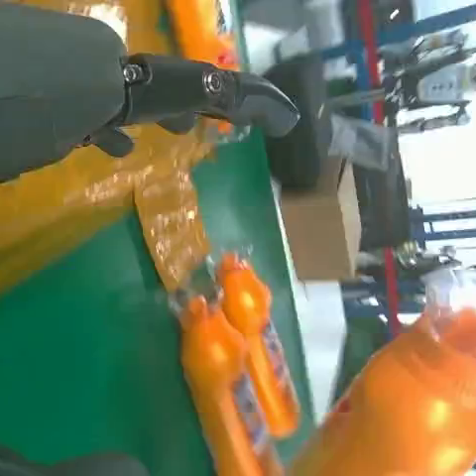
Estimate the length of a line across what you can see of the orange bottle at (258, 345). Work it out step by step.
Physical size ~ 25.8 cm
Opposite edges: (234, 254), (282, 437)
Size in pixels = sqrt((282 - 234)**2 + (437 - 254)**2) = 189 px
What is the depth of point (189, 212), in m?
0.522
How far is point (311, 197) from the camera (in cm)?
83.6
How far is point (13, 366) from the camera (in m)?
0.293
